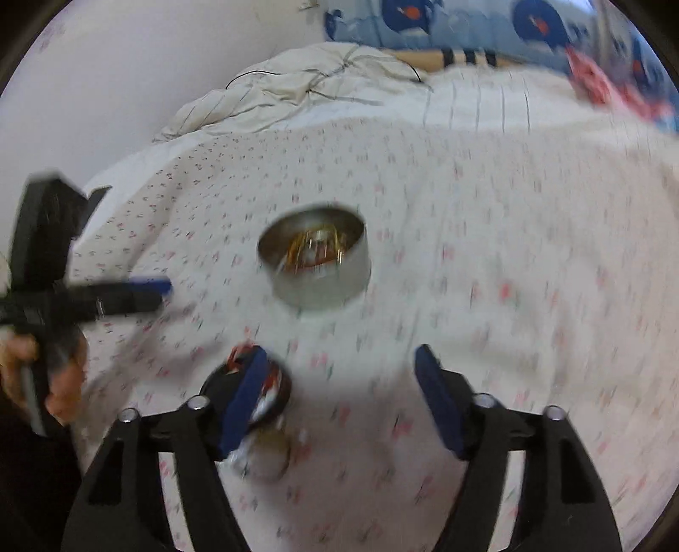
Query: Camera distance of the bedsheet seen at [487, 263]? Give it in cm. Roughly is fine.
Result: 19 centimeters
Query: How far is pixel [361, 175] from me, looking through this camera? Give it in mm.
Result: 335 millimeters
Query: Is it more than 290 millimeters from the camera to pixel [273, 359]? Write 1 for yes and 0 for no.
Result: 0
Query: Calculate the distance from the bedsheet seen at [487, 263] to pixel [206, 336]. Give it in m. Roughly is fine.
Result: 0.26 meters
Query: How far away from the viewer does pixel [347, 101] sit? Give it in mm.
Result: 560 millimeters
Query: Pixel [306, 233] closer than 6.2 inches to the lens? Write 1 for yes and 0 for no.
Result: 0
